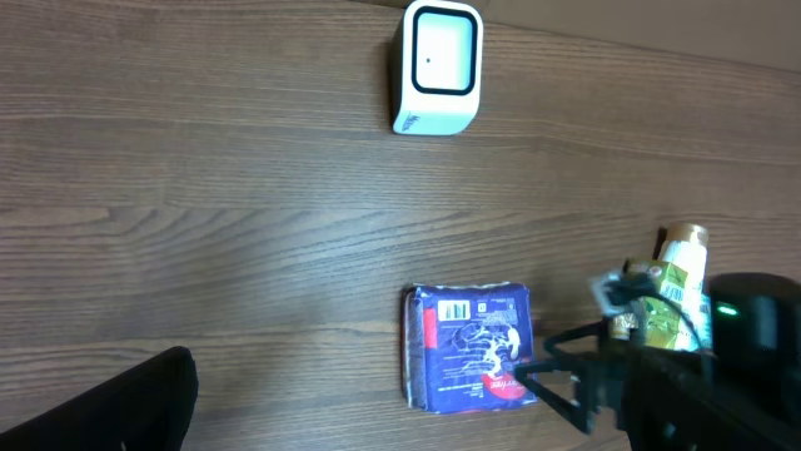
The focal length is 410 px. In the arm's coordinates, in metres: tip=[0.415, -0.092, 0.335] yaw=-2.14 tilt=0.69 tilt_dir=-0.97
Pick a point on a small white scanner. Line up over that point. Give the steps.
Small white scanner: pixel (434, 68)
Spot straight below the gripper: (297, 311)
Offset right in the picture ≈ 0.120 m
Offset up in the picture ≈ 0.251 m
Picture right, in the arm's axes = (cos(yaw), sin(yaw)) = (cos(-2.14), sin(-2.14)) = (-0.539, -0.842)
Picture up, in the arm's axes = (-sin(yaw), cos(yaw)) = (0.842, -0.539)
Move = offset right * picture right + offset up * picture up = 0.120 * (-0.539, -0.842) + 0.251 * (0.842, -0.539) = (0.147, -0.236) m
Target = tip + move = (0.415, -0.092) + (0.147, -0.236) = (0.562, -0.328) m
Distance to move = sqrt(0.147^2 + (-0.236)^2) = 0.278 m
Lined up before moving (within 0.02 m)? 0.278 >= 0.02, so no
